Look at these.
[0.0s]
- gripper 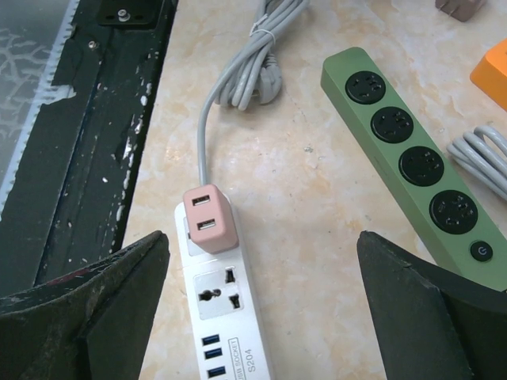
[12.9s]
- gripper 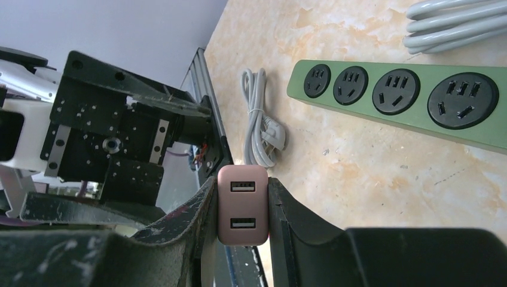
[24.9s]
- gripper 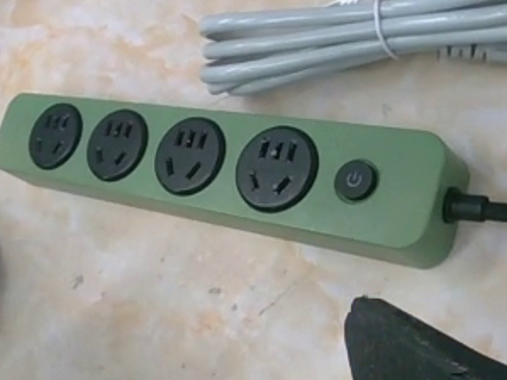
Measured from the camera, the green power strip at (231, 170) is 0.313 m away.
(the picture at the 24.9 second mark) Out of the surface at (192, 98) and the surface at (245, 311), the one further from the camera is the surface at (192, 98).
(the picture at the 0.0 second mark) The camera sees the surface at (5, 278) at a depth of 0.313 m.
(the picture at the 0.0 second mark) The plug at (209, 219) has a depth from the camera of 0.233 m.
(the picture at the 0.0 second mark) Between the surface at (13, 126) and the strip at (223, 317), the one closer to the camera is the strip at (223, 317).
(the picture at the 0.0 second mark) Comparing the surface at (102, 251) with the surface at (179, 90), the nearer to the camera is the surface at (102, 251).
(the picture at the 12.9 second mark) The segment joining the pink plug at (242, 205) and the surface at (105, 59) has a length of 0.733 m.
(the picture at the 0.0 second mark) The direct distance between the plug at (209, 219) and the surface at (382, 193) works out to 0.162 m.
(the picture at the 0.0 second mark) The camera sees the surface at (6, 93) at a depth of 0.390 m.
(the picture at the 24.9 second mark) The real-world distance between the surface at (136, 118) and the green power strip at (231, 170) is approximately 0.063 m.
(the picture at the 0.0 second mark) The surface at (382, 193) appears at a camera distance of 0.302 m.
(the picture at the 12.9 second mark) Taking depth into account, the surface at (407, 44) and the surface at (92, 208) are 0.269 m apart.
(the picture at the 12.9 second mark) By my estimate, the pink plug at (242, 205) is 0.127 m from the camera.
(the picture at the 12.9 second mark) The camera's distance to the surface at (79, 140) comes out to 0.228 m.
